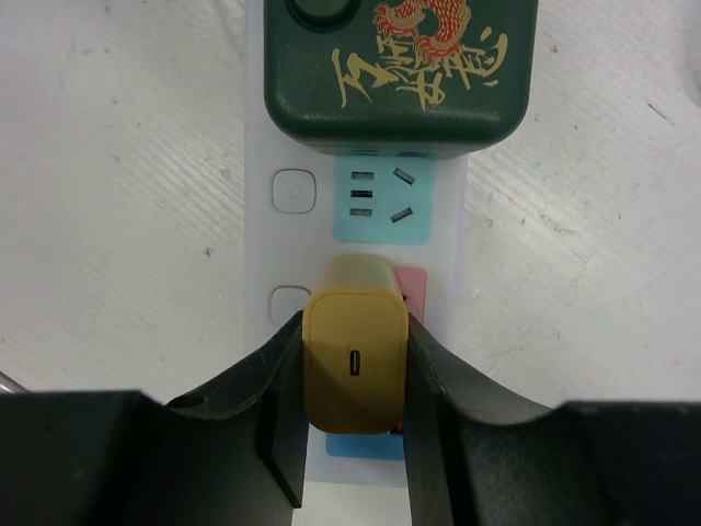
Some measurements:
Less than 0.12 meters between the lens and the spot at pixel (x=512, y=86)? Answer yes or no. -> Yes
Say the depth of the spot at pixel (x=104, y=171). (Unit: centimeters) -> It's about 18.7 centimeters away.
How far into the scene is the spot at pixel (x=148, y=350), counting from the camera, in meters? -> 0.200 meters.
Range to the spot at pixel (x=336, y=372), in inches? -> Looks like 4.5 inches.
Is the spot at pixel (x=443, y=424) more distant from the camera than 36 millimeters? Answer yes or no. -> Yes
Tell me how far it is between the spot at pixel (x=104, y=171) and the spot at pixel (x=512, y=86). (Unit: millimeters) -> It's about 174 millimeters.
